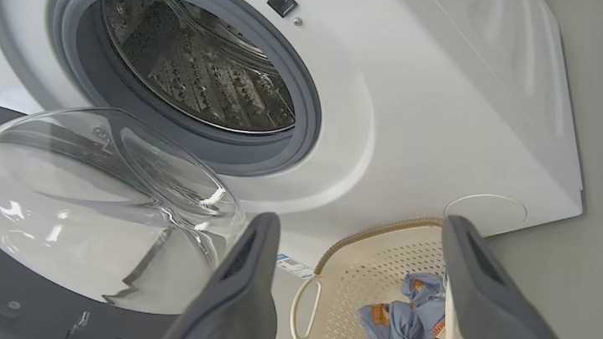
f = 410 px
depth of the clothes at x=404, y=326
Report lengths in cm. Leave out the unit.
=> 54.6
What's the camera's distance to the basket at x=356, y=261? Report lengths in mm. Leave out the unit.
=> 681
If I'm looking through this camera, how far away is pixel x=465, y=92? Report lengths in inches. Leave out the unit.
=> 15.2
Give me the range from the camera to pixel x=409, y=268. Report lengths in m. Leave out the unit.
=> 0.655
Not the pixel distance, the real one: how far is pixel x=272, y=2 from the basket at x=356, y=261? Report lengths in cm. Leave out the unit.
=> 43.9
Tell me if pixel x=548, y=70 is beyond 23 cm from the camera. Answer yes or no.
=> yes
